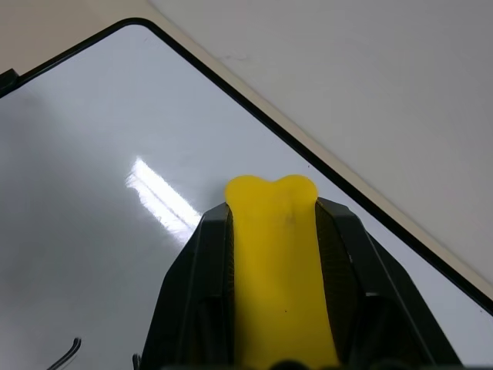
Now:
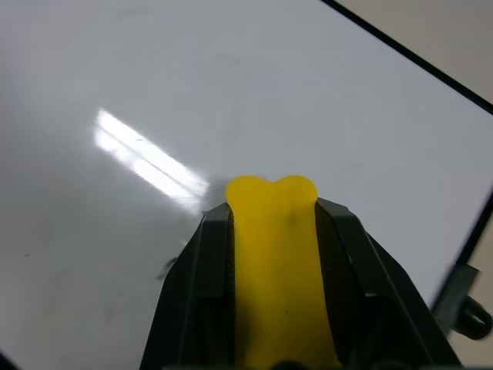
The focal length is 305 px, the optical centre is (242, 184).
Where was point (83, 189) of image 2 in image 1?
out of view
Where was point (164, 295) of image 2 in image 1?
on the gripper
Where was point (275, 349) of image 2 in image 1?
moved
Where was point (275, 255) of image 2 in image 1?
moved
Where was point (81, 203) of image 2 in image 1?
out of view
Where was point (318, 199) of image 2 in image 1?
on the gripper
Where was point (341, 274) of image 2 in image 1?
on the gripper
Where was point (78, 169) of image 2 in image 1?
out of view
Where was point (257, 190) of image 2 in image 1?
moved
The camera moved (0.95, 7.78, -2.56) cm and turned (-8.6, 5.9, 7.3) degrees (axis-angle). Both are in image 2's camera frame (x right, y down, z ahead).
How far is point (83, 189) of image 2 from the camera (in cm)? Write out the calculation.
Match in image 1: out of view, so can't triangulate
Estimated depth ≈ 11.9 cm
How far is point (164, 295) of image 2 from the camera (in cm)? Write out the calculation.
Match in image 1: it moves with the camera, so can't triangulate
Estimated depth ≈ 6.5 cm
